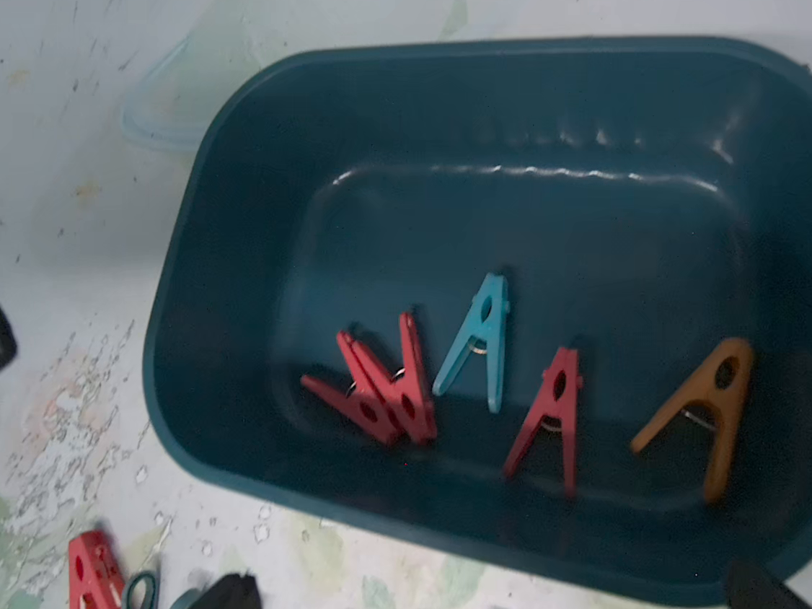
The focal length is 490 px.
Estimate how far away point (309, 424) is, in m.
0.235
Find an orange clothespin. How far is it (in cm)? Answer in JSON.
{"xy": [715, 387], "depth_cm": 18.6}
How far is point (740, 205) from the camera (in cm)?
20.8
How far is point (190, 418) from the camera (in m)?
0.195
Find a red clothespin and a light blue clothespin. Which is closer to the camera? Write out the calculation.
Red clothespin: at (94, 576), depth: about 24.4 cm
Light blue clothespin: at (484, 323), depth: about 21.7 cm
Compare the depths: 21.7 < 24.4
Answer: light blue clothespin
